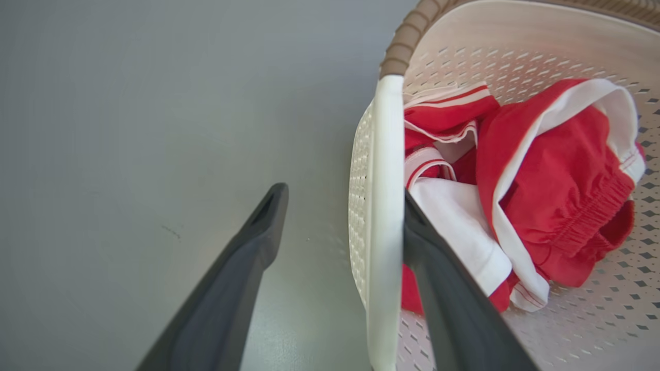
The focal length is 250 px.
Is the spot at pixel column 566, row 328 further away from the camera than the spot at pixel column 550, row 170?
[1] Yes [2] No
1
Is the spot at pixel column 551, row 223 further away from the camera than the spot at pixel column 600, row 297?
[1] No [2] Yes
1
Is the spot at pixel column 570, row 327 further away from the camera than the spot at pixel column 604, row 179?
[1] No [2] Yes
2
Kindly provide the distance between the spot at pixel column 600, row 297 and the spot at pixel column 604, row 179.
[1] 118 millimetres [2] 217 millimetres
1
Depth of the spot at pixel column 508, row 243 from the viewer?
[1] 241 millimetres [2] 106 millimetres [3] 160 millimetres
3
